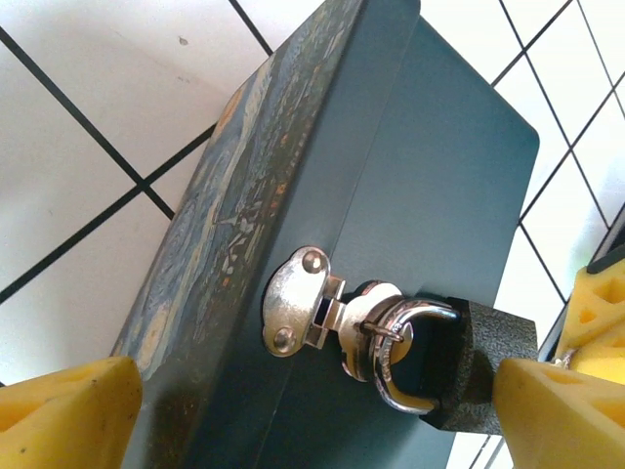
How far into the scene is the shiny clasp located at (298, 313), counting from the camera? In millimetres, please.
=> 77 mm, roughly.
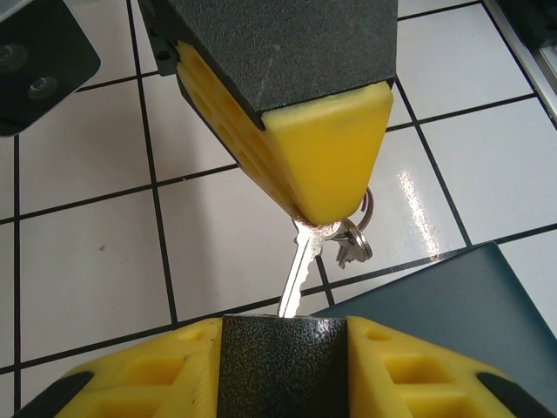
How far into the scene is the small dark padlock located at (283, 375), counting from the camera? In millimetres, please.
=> 81 mm, roughly.
